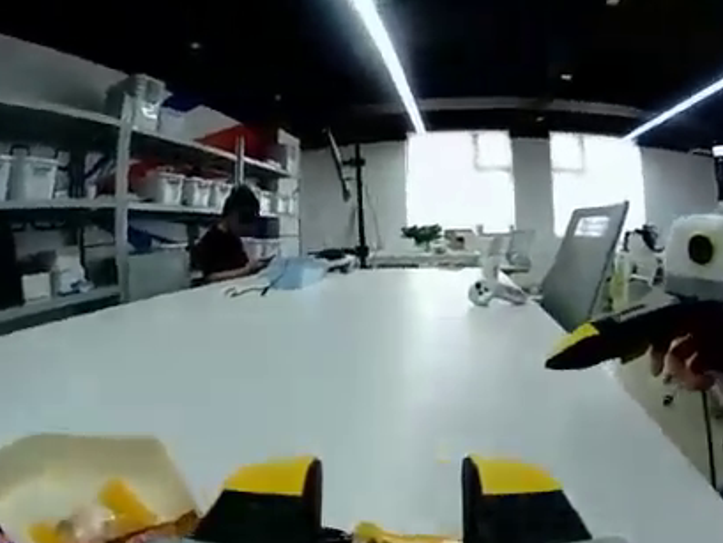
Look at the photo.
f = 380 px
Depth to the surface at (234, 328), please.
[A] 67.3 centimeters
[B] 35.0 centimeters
A
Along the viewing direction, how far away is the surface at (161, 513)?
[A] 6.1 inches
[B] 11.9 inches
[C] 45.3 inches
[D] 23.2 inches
A
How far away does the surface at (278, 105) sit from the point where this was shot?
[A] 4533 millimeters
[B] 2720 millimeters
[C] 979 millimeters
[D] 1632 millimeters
A
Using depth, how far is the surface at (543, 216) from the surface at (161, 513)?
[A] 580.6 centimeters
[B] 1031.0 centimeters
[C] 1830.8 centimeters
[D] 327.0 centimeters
A
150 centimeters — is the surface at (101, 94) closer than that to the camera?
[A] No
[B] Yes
A
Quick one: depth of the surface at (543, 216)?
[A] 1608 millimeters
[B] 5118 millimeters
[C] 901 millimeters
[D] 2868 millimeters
B
